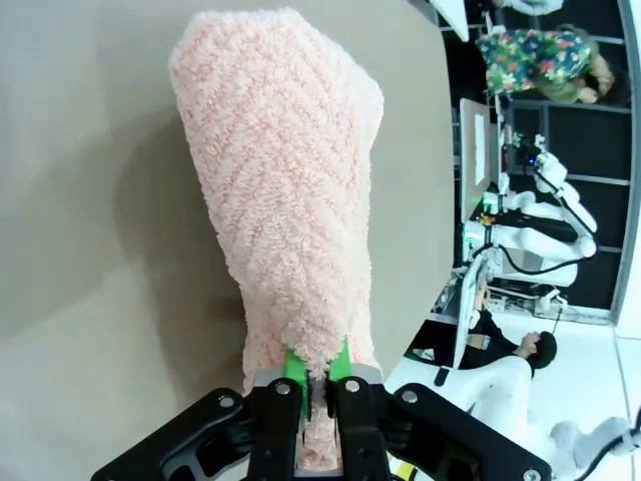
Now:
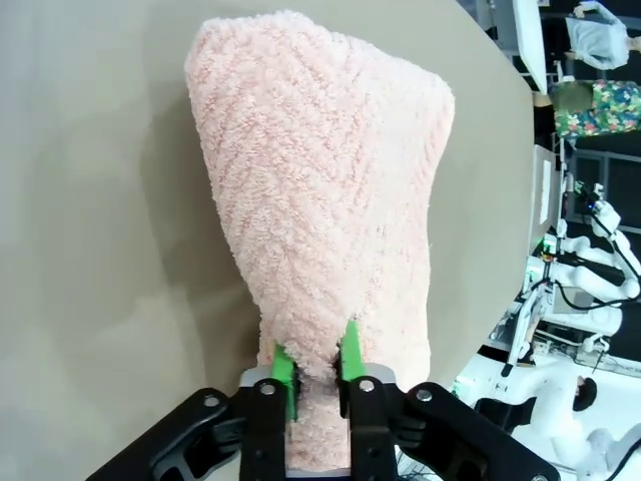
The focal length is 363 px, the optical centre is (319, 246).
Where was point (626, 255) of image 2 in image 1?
[576, 210]
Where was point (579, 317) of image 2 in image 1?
[531, 274]
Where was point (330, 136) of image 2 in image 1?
moved
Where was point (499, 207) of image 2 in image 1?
[389, 196]
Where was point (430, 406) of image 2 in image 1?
on the gripper
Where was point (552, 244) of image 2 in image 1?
[493, 202]
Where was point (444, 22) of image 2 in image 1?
out of view
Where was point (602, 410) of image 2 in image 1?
[568, 362]
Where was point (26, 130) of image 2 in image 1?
out of view
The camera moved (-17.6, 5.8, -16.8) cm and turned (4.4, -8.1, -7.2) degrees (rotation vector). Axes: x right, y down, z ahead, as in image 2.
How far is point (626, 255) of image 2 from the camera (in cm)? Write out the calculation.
In image 1: (576, 210)
Lens distortion: too large to triangulate
Depth ≈ 148.1 cm
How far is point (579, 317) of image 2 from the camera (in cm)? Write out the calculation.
In image 1: (531, 274)
Lens distortion: too large to triangulate
Depth ≈ 262.8 cm
